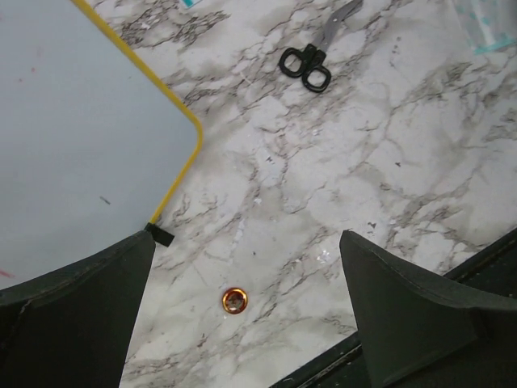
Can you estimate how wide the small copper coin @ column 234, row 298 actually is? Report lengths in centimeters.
2.5
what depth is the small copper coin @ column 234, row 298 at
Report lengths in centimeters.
31.9
